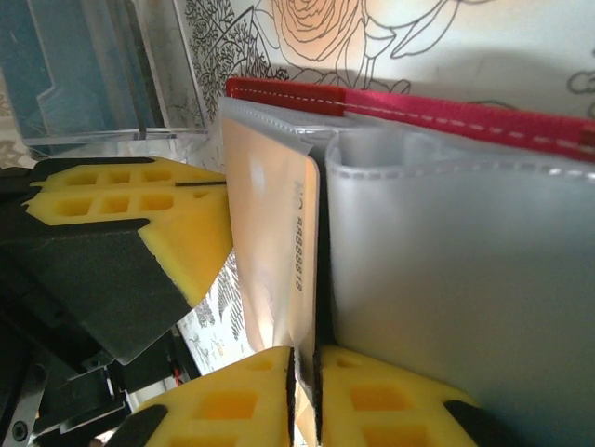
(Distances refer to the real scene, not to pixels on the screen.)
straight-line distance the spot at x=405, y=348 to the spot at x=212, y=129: 12 centimetres
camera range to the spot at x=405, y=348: 7 centimetres
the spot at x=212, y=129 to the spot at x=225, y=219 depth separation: 3 centimetres
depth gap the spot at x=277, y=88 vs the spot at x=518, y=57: 5 centimetres
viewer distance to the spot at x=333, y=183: 6 centimetres
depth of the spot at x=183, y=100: 18 centimetres
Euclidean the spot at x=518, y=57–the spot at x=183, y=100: 16 centimetres
